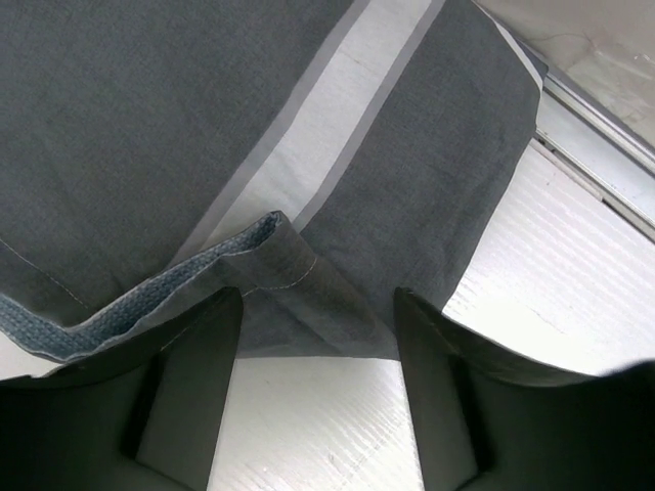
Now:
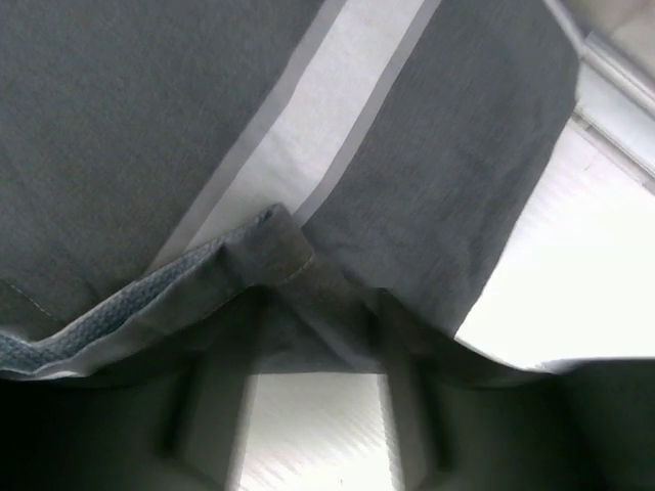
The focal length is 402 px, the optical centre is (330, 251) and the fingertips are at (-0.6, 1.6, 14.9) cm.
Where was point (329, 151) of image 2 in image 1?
[323, 167]
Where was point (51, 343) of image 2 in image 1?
[80, 329]
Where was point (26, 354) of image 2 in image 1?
[61, 337]
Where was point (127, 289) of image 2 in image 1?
[142, 286]
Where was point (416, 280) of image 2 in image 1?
[399, 279]
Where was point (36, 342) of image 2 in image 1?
[68, 327]
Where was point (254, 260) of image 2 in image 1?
[265, 266]
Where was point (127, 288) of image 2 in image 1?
[142, 285]
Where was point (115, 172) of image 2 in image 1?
[143, 183]
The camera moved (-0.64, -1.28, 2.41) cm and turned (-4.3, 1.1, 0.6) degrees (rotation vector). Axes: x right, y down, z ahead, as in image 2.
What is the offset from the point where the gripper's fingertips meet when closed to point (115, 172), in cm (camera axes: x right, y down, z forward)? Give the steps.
In image 1: (143, 183)
Lens distortion: small
Without the rotation = (143, 183) rotated by (4.3, -1.1, -0.6) degrees = (130, 153)
Disparity in y = 153 - 172 = -19 px
Pixels from centre = 153 - 251 = -98 px
Depth = (focal length * move down - pixels from centre * move ahead) / disparity = (402 * (-1.28) - (-98) * 2.41) / (-19) = (-514.56 - (-236.18)) / (-19) = -278.38 / (-19) = 14.7 cm
Right of the camera = (x - centre x) * depth / focal length = (115 - 330) * 14.7 / 402 = -7.9 cm
Down from the camera = (y - centre y) * depth / focal length = (172 - 251) * 14.7 / 402 = -2.9 cm
Offset = (right, down, depth) - fingertips = (-7.9, -2.9, 14.7) - (-0.6, 1.6, 14.9) = (-7.3, -4.5, -0.2) cm
Between the fingers? no
